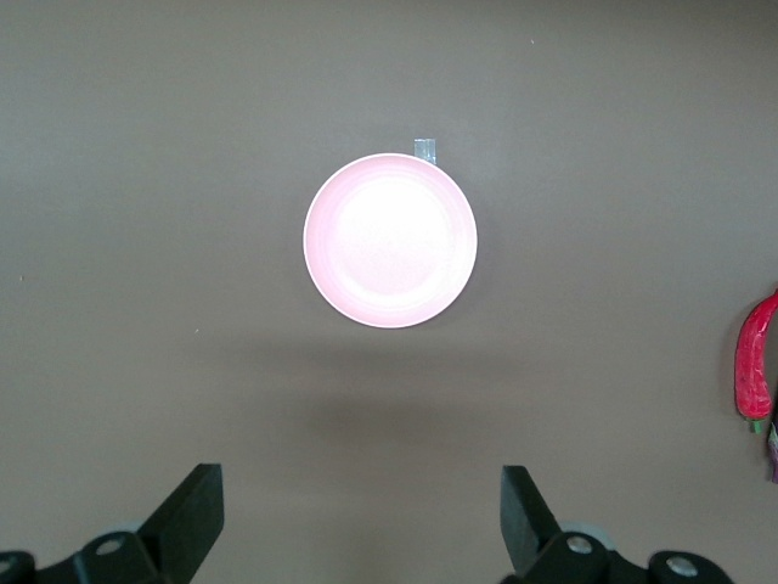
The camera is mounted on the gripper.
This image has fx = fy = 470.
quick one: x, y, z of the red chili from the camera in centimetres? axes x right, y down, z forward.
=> (42.8, 11.6, 55.6)
